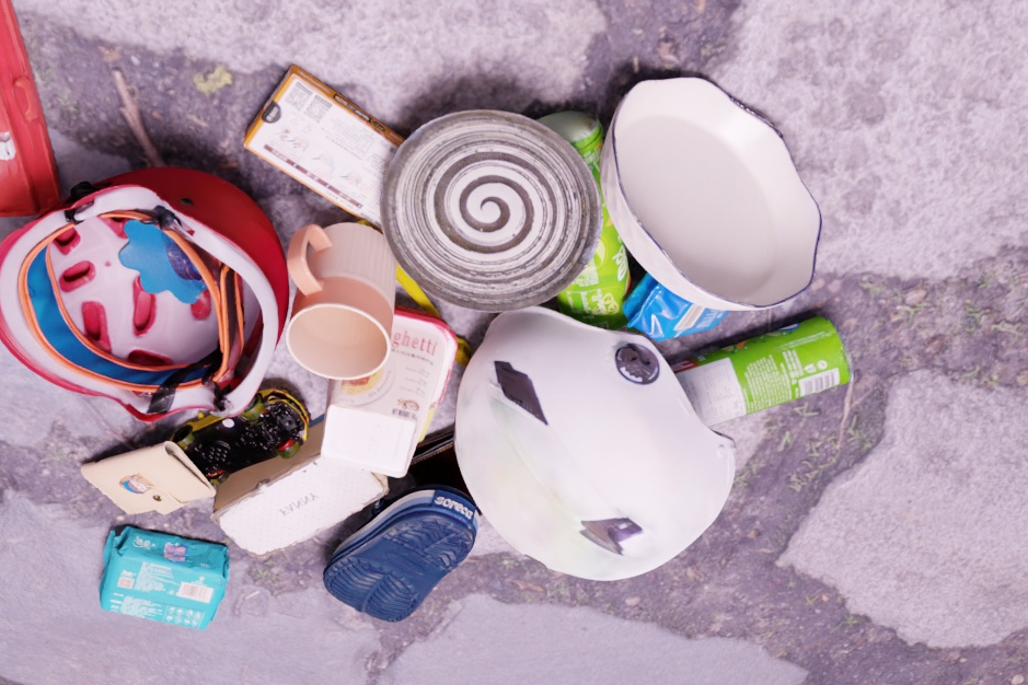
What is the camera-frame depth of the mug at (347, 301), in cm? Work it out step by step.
Opposite edges: (340, 222), (340, 380)
Real size parallel to the image plane: about 12.8 cm
Apparent size = 380 - 222 = 158 px
Focal length: about 1000 px
Distance from the camera = focal length * real size / apparent size = 1000 * 12.8 / 158 = 81.0 cm
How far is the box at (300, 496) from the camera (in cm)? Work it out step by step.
Opposite edges: (248, 553), (373, 473)
Real size parallel to the image plane: about 14.7 cm
Apparent size = sqrt((373 - 248)^2 + (553 - 473)^2) = 148 px
Distance from the camera = focal length * real size / apparent size = 1000 * 14.7 / 148 = 99.3 cm
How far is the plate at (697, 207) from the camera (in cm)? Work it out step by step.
Opposite edges: (710, 81), (710, 307)
Real size parallel to the image plane: about 17.9 cm
Apparent size = 307 - 81 = 226 px
Distance from the camera = focal length * real size / apparent size = 1000 * 17.9 / 226 = 79.2 cm
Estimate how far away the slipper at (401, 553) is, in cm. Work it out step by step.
Opposite edges: (348, 605), (462, 492)
Real size parallel to the image plane: about 16.3 cm
Apparent size = sqrt((462 - 348)^2 + (605 - 492)^2) = 161 px
Distance from the camera = focal length * real size / apparent size = 1000 * 16.3 / 161 = 101.2 cm
